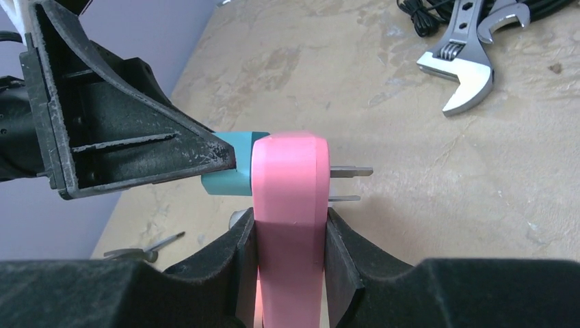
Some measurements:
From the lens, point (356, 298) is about 68 millimeters away.
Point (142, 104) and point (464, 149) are 224 millimeters apart.
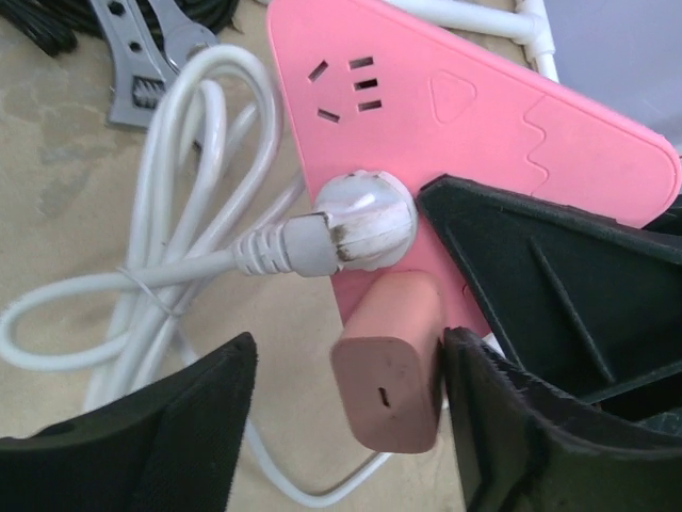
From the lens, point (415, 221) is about 144 millimeters away.
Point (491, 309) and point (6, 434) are 230 millimeters apart.
